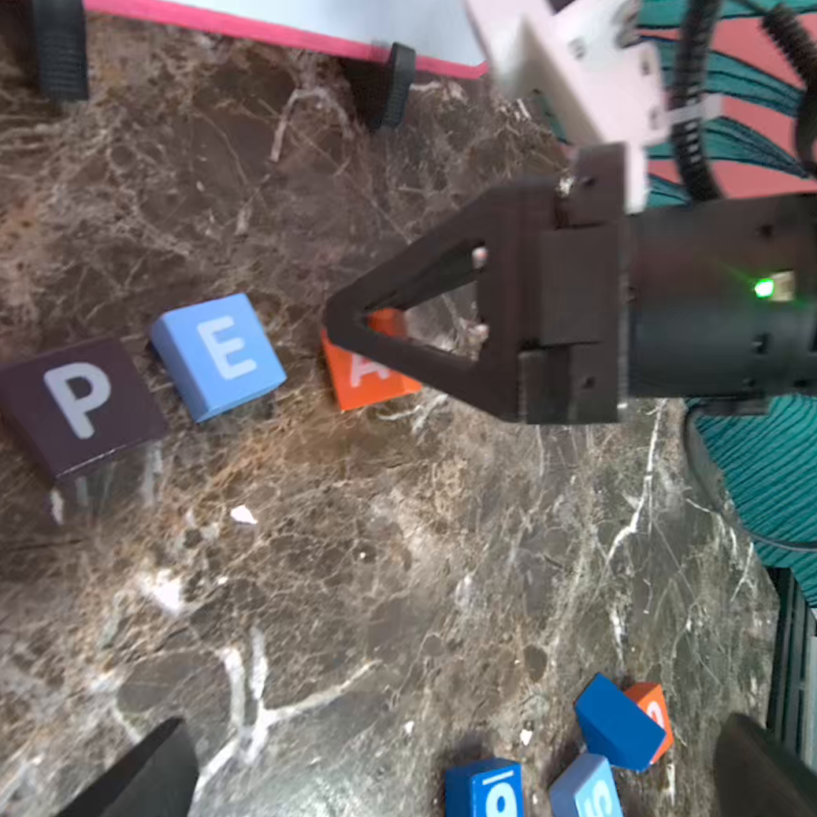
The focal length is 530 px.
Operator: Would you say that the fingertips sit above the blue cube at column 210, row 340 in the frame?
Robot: No
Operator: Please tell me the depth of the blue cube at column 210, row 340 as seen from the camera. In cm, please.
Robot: 16.3 centimeters
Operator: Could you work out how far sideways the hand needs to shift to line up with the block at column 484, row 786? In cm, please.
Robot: Right 1.2 centimeters
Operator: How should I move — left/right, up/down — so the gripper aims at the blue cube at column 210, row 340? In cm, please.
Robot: Left 7.4 centimeters, then up 4.1 centimeters
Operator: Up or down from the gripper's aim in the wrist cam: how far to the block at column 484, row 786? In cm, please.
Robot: Down 10.7 centimeters
